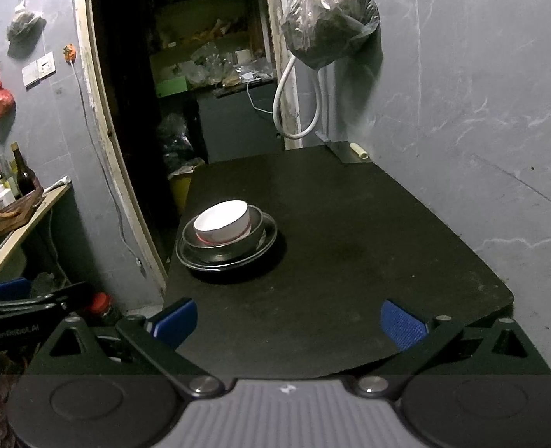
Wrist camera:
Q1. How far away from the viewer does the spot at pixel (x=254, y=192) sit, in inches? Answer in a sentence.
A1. The estimated depth of the spot at pixel (x=254, y=192) from the camera is 25.0 inches.

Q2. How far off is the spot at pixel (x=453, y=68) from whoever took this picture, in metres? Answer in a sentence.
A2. The camera sees the spot at pixel (x=453, y=68) at a depth of 0.331 metres.

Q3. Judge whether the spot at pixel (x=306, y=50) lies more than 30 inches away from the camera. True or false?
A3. false

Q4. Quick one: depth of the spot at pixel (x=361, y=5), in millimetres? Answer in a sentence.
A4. From the lens, the spot at pixel (x=361, y=5) is about 457 millimetres away.

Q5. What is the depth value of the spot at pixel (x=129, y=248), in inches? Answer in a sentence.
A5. Relative to the camera, the spot at pixel (x=129, y=248) sits at a depth of 46.5 inches.

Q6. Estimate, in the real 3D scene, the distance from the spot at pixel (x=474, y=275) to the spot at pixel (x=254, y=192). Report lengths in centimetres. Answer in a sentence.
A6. The distance of the spot at pixel (x=474, y=275) from the spot at pixel (x=254, y=192) is about 46.8 centimetres.

